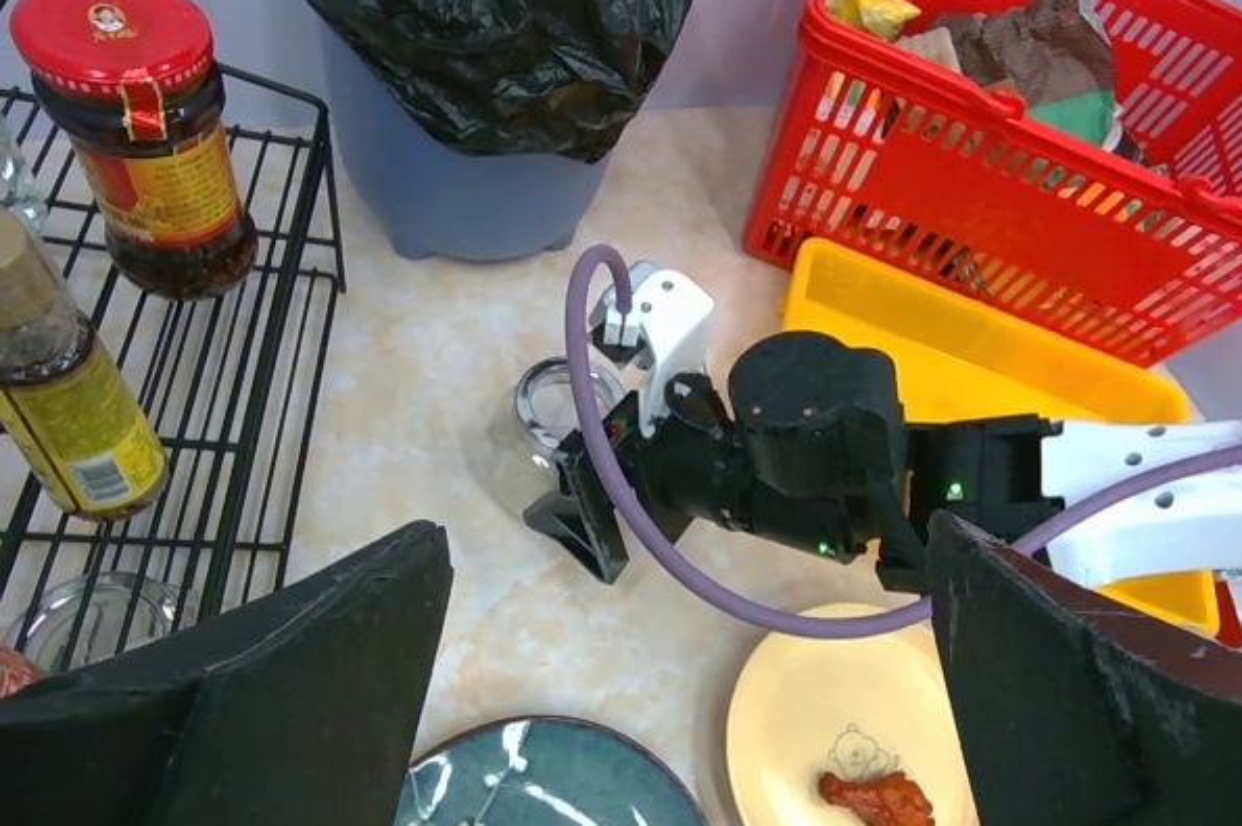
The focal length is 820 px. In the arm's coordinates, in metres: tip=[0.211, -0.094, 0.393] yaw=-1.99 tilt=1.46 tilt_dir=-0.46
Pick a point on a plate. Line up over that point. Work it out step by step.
Plate: pixel (527, 806)
Where the gripper would land: (505, 824)
Gap right in the picture ≈ 0.011 m
Gap up in the picture ≈ 0.010 m
Picture right, in the arm's axes = (cos(yaw), sin(yaw)) = (cos(-1.99), sin(-1.99)) = (-0.407, -0.913)
Picture up, in the arm's axes = (-sin(yaw), cos(yaw)) = (0.913, -0.407)
Move = gap right × picture right + gap up × picture up = 0.011 × (-0.407, -0.913) + 0.010 × (0.913, -0.407) = (0.005, -0.014) m
Target = tip + move = (0.211, -0.094) + (0.005, -0.014) = (0.216, -0.108) m
Length of the move = √(0.005² + (-0.014)²) = 0.015 m
Lined up before the move (within 0.02 m)? 0.015 < 0.02, so yes
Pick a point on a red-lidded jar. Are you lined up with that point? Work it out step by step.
Red-lidded jar: pixel (117, 46)
Where the gripper would land: (505, 824)
Gap right in the picture ≈ -0.196 m
Gap up in the picture ≈ 0.223 m
Picture right, in the arm's axes = (cos(yaw), sin(yaw)) = (cos(-1.99), sin(-1.99)) = (-0.407, -0.913)
Picture up, in the arm's axes = (-sin(yaw), cos(yaw)) = (0.913, -0.407)
Move = gap right × picture right + gap up × picture up = -0.196 × (-0.407, -0.913) + 0.223 × (0.913, -0.407) = (0.283, 0.088) m
Target = tip + move = (0.211, -0.094) + (0.283, 0.088) = (0.494, -0.006) m
Length of the move = √(0.283² + 0.088²) = 0.296 m
Lined up (within 0.02 m)? 0.296 ≥ 0.02, so no
